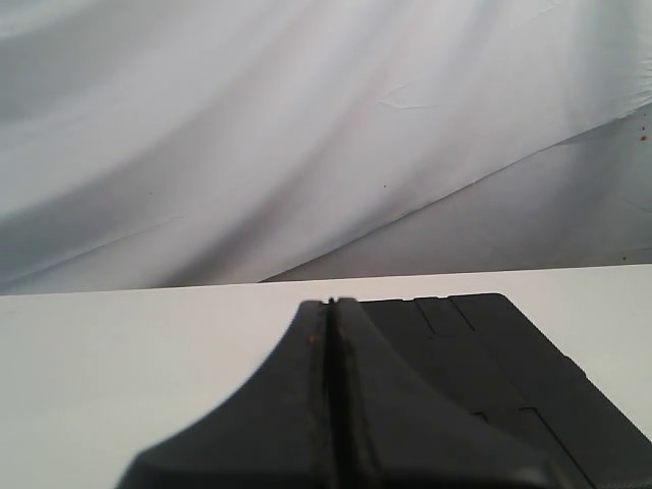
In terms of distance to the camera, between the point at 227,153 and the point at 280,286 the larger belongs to the point at 227,153.
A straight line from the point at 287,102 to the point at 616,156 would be 26.0 inches long.
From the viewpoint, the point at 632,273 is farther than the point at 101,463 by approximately 12.2 inches.
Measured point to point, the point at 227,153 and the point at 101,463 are 23.0 inches apart.
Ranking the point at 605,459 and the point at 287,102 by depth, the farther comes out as the point at 287,102.
